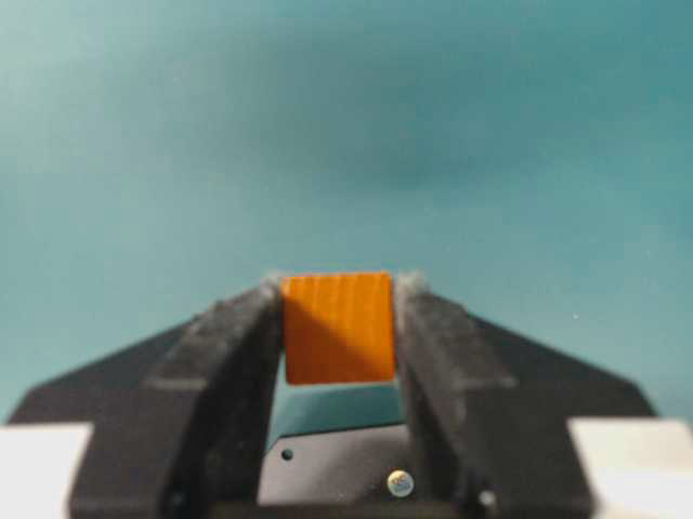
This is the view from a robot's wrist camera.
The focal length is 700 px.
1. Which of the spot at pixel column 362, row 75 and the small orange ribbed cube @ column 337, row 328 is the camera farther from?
the spot at pixel column 362, row 75
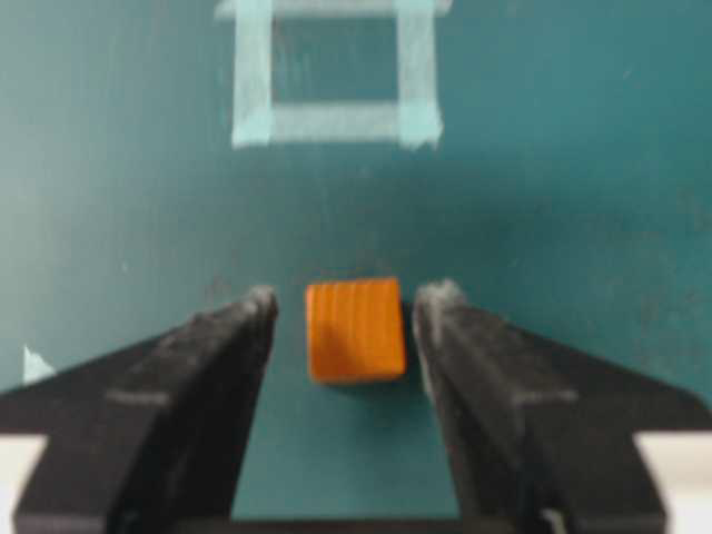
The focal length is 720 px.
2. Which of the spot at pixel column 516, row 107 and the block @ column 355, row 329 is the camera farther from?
the spot at pixel column 516, row 107
